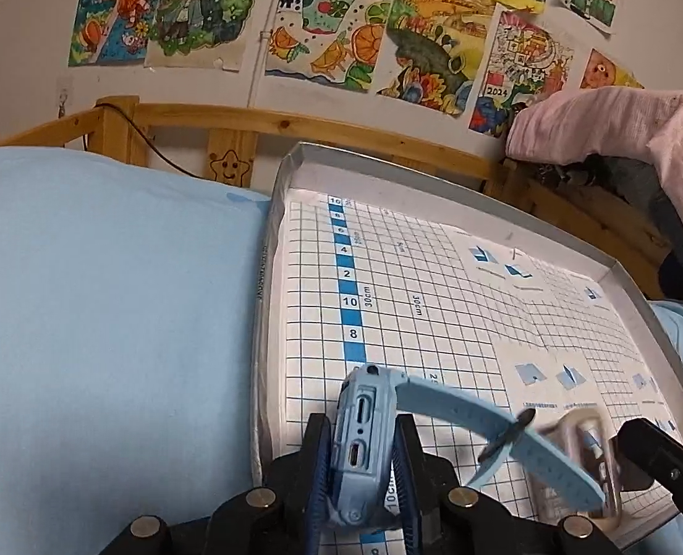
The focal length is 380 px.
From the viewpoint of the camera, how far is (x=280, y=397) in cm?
14.4

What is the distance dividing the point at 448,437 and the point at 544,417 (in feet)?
0.23

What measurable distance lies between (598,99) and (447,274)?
0.69 m

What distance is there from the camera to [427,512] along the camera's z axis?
0.07 meters

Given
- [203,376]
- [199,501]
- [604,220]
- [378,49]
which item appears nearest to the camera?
[199,501]

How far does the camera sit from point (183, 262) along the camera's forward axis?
0.16m

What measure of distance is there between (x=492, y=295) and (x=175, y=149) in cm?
87.3

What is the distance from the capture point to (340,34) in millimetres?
793

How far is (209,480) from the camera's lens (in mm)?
111

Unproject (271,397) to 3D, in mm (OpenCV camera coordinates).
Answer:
(-26, 44, 134)

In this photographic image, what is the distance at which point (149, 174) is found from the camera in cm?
20.1

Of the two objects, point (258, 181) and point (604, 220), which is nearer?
point (604, 220)

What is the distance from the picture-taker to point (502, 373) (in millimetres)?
190

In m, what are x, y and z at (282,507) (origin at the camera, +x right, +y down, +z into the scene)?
(-0.014, 0.049, 0.071)

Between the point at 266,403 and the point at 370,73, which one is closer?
the point at 266,403

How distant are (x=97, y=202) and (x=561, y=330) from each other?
30.3 cm

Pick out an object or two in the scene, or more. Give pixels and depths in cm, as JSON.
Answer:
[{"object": "pale blue sheet", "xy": [58, 332], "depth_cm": 10.8}]

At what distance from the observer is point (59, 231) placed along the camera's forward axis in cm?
12.9
